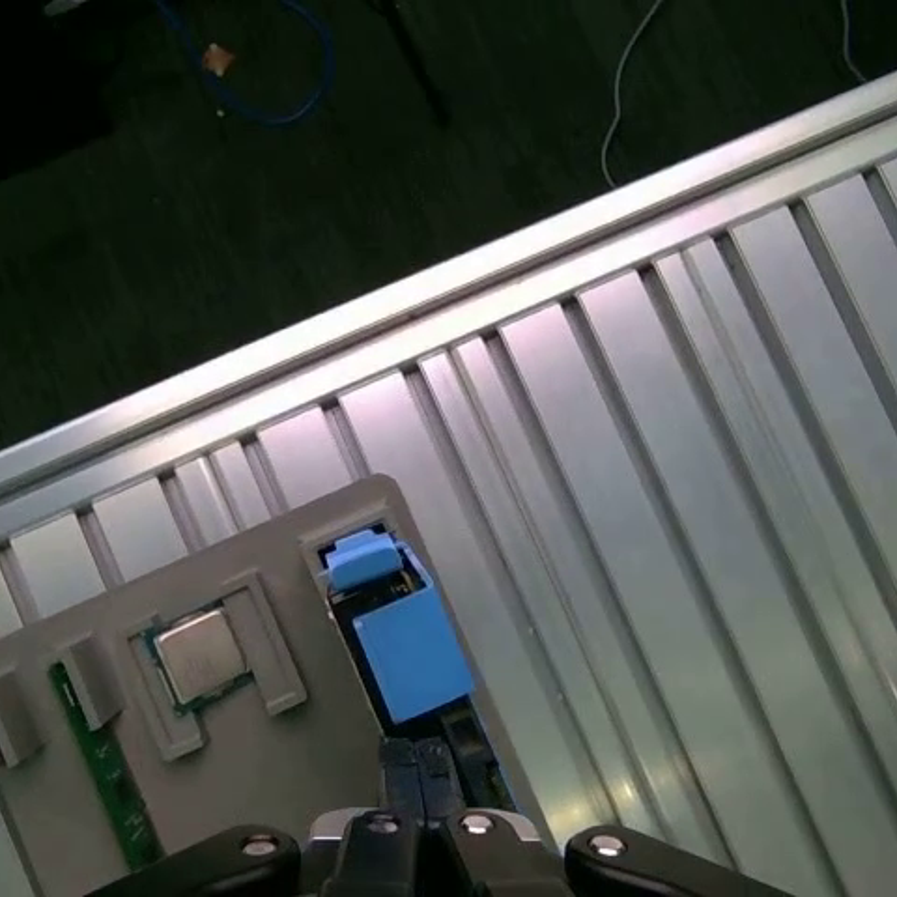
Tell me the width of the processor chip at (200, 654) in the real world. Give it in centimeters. 3.1 cm
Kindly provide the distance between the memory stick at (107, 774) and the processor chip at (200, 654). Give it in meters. 0.059 m
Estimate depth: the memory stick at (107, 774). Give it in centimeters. 29.6 cm
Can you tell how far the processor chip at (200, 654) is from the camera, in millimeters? 309 mm
